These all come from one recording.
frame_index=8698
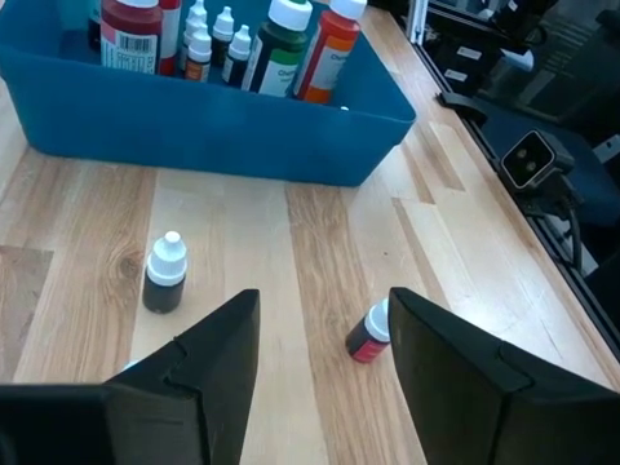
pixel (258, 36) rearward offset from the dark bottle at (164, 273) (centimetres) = 10
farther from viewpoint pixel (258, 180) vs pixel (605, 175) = pixel (605, 175)
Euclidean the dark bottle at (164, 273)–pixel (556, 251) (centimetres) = 34
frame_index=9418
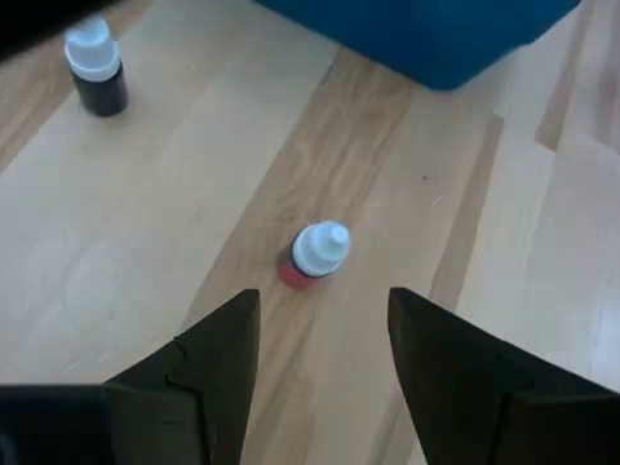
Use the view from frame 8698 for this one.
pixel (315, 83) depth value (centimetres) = 36
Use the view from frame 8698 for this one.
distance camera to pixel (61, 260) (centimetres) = 21
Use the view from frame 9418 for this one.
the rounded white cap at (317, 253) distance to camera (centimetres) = 14
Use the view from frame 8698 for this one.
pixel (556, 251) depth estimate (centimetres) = 37
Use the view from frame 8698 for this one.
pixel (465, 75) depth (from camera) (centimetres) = 83
